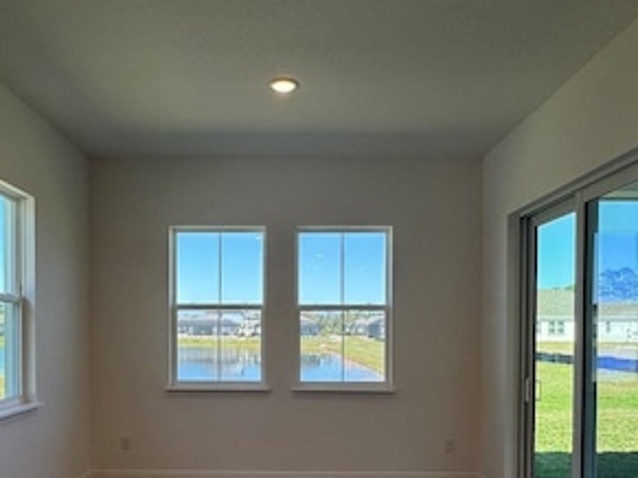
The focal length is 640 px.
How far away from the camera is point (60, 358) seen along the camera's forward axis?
4.58 metres

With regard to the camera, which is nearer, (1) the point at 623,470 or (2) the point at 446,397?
(1) the point at 623,470

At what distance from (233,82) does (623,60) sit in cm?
203

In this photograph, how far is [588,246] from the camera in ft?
12.3

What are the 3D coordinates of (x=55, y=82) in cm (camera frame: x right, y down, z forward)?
(-154, -88, 381)

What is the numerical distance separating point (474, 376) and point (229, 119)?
9.44 feet

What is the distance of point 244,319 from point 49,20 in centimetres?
292

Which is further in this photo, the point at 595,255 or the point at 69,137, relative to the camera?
the point at 69,137

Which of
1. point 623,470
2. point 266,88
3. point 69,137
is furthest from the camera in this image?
point 69,137

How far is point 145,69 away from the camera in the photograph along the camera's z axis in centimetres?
365

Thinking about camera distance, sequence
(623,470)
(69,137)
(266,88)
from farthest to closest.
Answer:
(69,137) → (266,88) → (623,470)

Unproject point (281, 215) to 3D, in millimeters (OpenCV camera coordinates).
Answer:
(-328, -162, 5459)

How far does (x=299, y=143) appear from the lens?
5131mm

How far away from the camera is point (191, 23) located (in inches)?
123

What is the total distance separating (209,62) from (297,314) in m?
2.44

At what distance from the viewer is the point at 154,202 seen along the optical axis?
543 centimetres

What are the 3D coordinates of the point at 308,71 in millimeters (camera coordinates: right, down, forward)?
(-74, -897, 3729)

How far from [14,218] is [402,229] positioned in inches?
119

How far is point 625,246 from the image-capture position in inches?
133

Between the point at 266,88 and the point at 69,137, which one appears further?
the point at 69,137

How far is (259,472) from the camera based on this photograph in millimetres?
5139

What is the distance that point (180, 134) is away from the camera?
4.87 m

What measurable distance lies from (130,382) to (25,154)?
82.1 inches
